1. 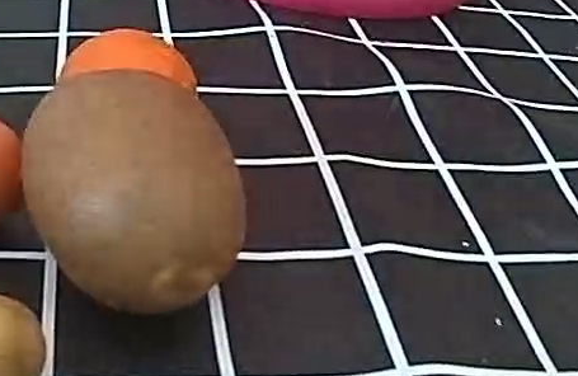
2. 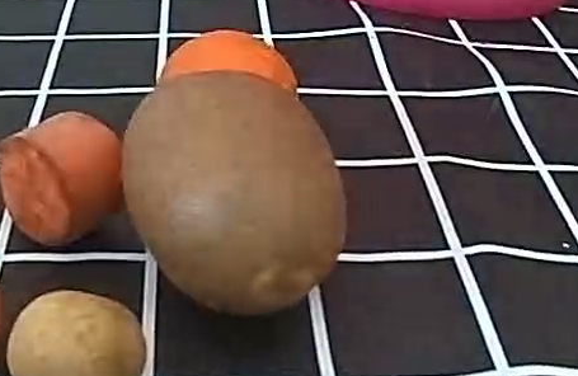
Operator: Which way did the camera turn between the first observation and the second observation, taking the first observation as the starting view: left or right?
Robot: left
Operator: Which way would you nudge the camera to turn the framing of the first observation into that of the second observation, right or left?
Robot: left
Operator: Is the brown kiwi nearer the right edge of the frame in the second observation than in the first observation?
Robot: yes
